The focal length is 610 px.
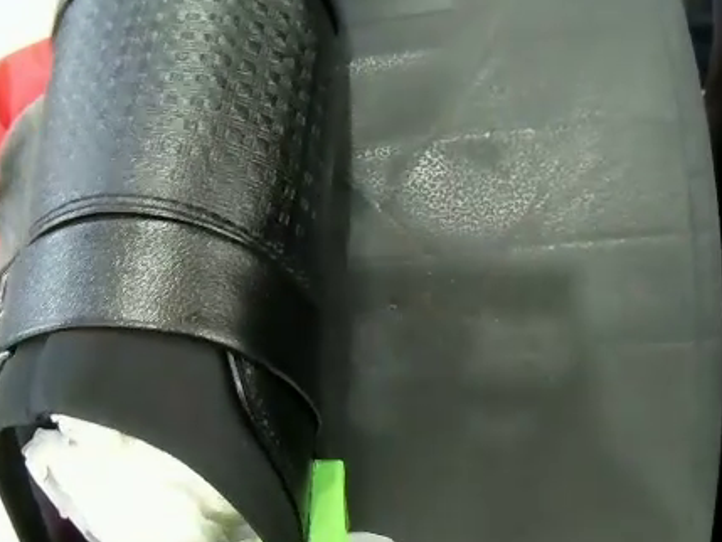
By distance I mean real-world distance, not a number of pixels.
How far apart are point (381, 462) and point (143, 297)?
0.117 metres

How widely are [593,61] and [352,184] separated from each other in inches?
3.32

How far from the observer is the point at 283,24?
129 mm

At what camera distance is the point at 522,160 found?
177 millimetres

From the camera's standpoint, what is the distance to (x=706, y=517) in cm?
17.2

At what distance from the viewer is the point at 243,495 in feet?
0.315

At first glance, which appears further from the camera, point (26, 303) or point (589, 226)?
point (589, 226)

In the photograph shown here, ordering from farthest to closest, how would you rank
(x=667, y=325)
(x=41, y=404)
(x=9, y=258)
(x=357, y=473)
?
(x=9, y=258) > (x=357, y=473) > (x=667, y=325) > (x=41, y=404)

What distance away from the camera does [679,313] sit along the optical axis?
171 millimetres

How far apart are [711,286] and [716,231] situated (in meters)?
0.017

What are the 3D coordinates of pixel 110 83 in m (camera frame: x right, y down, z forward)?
(-0.050, -0.040, 0.114)

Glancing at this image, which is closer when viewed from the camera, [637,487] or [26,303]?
[26,303]

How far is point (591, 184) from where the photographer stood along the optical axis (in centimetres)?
17.4

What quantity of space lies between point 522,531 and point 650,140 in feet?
0.425

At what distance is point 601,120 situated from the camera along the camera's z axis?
0.171 metres

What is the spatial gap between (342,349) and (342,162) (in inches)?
2.30

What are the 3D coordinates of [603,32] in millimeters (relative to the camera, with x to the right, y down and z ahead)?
(75, -74, 168)

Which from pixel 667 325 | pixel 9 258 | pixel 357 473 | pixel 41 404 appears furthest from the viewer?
pixel 9 258

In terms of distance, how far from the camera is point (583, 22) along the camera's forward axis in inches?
6.68

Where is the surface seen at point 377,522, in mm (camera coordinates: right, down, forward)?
(7, 84, 193)

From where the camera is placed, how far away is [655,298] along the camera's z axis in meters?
0.172

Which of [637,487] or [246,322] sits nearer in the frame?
[246,322]
